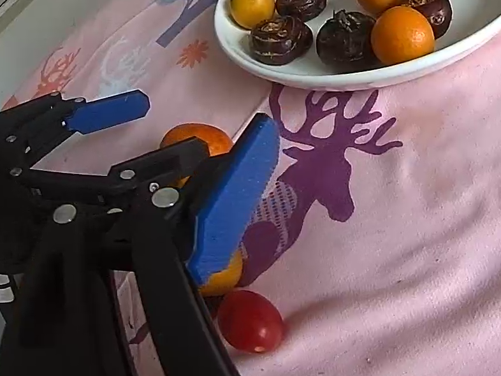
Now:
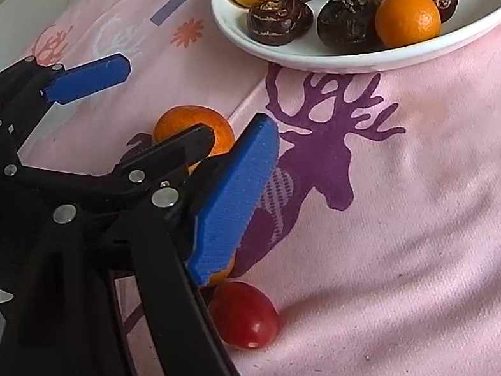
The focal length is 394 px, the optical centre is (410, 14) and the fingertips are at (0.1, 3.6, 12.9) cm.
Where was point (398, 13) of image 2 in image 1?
[392, 32]
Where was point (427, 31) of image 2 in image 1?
[420, 48]
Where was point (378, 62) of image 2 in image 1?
[375, 79]
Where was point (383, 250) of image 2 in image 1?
[382, 258]
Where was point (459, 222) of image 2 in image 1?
[455, 229]
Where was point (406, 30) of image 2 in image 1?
[400, 47]
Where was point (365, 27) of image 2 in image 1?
[362, 45]
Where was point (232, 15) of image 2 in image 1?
[235, 37]
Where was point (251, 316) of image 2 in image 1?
[257, 322]
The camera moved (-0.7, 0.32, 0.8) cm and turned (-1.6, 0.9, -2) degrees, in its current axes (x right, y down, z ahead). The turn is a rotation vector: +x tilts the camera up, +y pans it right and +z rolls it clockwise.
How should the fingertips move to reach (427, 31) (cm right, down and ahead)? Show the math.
Same point in image 1: (420, 48)
Lens distortion: small
Without the rotation = (420, 48) rotated by (1.6, -0.9, 2) degrees = (413, 37)
Shift in x = 413 − 427 = -14 px
Pixels from centre = 413 − 410 = 3 px
Depth = (focal length × move right − pixels from centre × move ahead) ÷ shift = (394 × (-0.7) − 3 × 0.8) ÷ (-14) = (-275.8 − 2.4) ÷ (-14) = -278.2 ÷ (-14) = 19.9 cm
Right of the camera = (x − centre x) × depth ÷ focal length = (427 − 410) × 19.9 ÷ 394 = 0.9 cm
Down from the camera = (y − centre y) × depth ÷ focal length = (31 − 14) × 19.9 ÷ 394 = 0.9 cm
From the fingertips = (right, down, depth) − fingertips = (0.9, 0.9, 19.9) − (0.1, 3.6, 12.9) = (0.8, -2.7, 7.0) cm
Between the fingers? no
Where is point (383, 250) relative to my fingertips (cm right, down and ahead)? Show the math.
Same point in image 1: (382, 258)
Lens distortion: too large to triangulate
Depth ≈ 14.9 cm
Right of the camera ≈ -1.2 cm
Down from the camera ≈ 10.3 cm
From the fingertips = (right, down, depth) − fingertips = (-1.2, 10.3, 14.9) − (0.1, 3.6, 12.9) = (-1.3, 6.7, 2.0) cm
Between the fingers? no
